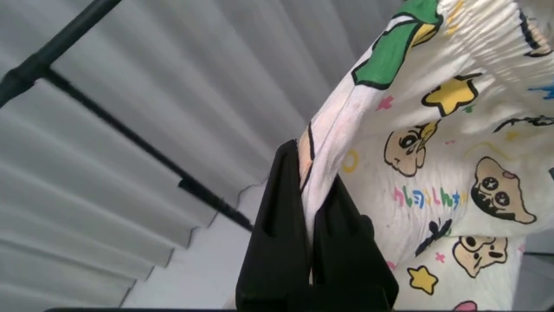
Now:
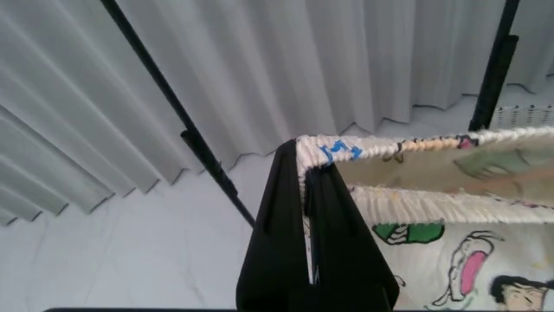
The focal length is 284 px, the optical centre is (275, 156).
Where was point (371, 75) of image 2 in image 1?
[323, 73]
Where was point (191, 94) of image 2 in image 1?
[173, 155]
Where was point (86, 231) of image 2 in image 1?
out of view
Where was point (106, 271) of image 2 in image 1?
out of view
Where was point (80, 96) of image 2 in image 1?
[72, 199]
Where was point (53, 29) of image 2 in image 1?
[27, 147]
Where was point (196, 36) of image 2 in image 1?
[157, 102]
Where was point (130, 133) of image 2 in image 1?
[130, 214]
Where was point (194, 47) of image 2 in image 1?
[159, 112]
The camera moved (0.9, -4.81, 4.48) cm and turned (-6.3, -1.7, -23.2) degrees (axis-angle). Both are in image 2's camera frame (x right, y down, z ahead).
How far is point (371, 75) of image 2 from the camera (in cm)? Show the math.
In image 1: (323, 73)
Lens distortion: small
With the camera's turn undone = (323, 73) rotated by (6.3, 1.7, 23.2) degrees = (370, 67)
Shift in y = 67 - 75 = -8 px, too small to triangulate
Estimated depth ≈ 126.1 cm
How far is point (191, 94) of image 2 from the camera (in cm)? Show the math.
In image 1: (173, 155)
Lens distortion: small
With the camera's turn undone = (173, 155) rotated by (6.3, 1.7, 23.2) degrees = (196, 86)
Shift in y = 86 - 94 = -8 px, too small to triangulate
Estimated depth ≈ 132.0 cm
